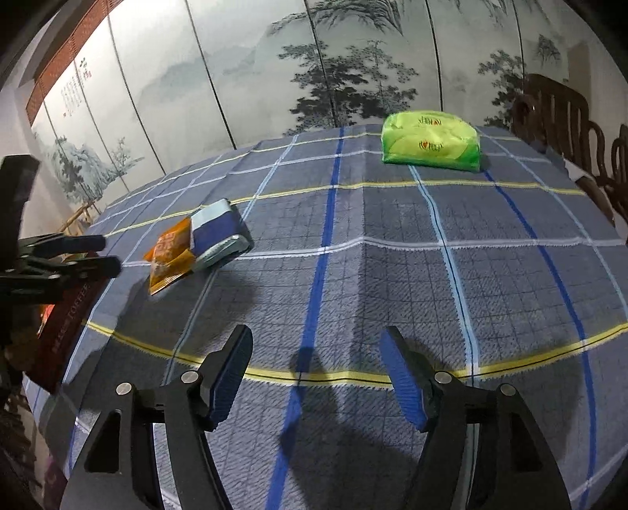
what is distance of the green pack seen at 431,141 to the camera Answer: Estimated at 25.0 cm.
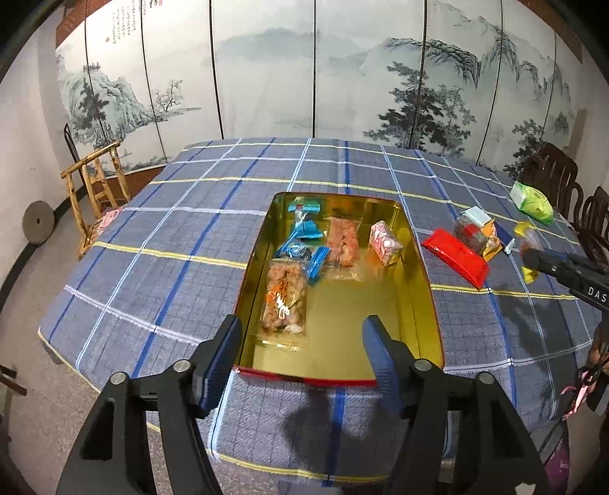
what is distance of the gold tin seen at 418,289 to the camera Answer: Estimated at 22.3 cm.
